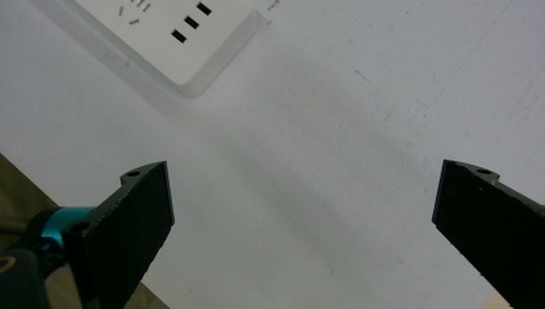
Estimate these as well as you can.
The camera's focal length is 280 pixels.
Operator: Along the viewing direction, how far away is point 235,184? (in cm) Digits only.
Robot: 22.0
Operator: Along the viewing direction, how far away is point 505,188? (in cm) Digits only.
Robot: 7.3
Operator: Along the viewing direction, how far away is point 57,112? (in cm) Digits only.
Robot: 22.9
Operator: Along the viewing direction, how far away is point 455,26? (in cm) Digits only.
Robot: 23.4
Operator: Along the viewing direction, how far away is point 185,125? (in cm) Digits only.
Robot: 22.6
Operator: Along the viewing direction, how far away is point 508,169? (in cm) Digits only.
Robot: 21.9
